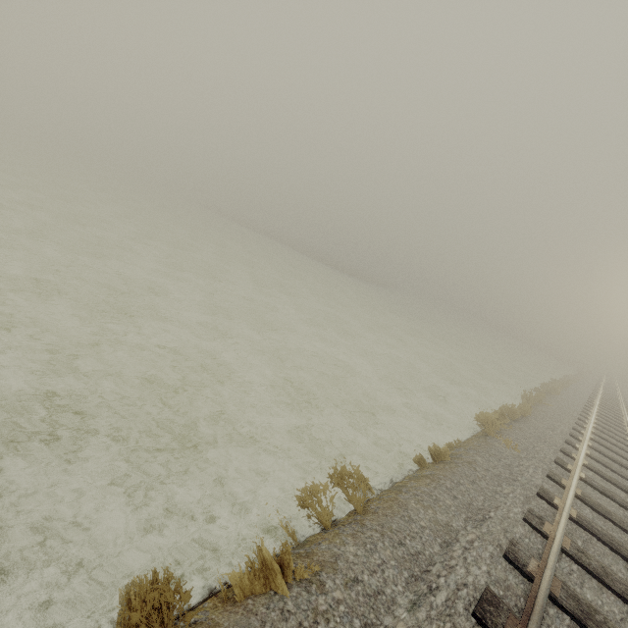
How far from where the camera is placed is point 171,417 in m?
6.35

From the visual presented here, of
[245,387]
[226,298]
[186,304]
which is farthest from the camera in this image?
[226,298]

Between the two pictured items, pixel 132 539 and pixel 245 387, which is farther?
pixel 245 387

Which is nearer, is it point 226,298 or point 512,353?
point 226,298

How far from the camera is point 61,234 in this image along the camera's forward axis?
13.9 meters

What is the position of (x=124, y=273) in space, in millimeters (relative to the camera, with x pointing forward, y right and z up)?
(12633, -7639, 1638)

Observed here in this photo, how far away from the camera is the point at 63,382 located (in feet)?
20.0

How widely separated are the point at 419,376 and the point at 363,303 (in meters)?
14.1

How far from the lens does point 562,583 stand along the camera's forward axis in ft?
14.5

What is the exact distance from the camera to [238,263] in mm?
23531

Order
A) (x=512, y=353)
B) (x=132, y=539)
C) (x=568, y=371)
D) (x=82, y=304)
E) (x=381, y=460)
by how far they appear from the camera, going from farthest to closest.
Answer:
(x=568, y=371) → (x=512, y=353) → (x=82, y=304) → (x=381, y=460) → (x=132, y=539)

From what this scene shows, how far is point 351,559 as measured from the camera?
3732 millimetres

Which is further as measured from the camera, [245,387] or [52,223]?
[52,223]

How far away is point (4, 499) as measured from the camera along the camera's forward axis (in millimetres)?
3910

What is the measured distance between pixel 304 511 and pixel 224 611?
2640mm

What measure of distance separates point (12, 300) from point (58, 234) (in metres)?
7.57

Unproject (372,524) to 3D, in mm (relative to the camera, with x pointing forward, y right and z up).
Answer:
(4449, 827, -2982)

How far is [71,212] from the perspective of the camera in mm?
17875

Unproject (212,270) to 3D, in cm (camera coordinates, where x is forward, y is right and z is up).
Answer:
(1853, -599, 258)

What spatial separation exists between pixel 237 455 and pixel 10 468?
327 cm

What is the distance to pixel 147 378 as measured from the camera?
720 cm

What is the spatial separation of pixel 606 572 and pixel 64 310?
12.7 meters
